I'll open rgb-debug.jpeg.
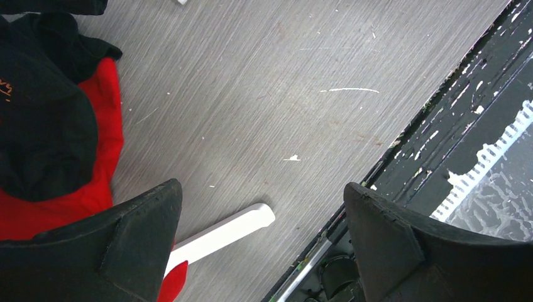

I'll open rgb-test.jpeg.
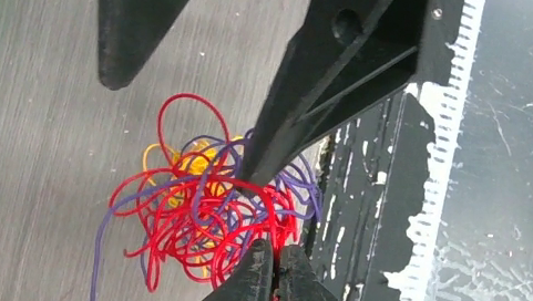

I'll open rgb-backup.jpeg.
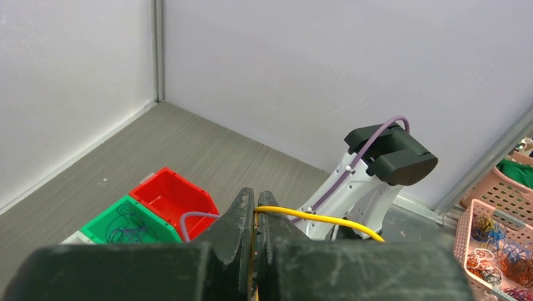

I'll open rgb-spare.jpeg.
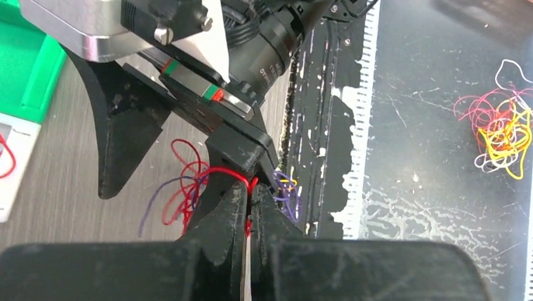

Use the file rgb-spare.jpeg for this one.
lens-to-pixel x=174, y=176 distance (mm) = 454
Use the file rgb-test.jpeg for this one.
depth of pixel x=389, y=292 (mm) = 456
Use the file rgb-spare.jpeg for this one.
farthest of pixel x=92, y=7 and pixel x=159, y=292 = pixel x=92, y=7
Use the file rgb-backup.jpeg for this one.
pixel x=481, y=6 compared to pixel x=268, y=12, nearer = pixel x=481, y=6
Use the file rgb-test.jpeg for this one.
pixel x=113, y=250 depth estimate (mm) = 403
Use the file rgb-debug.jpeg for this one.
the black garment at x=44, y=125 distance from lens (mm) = 286
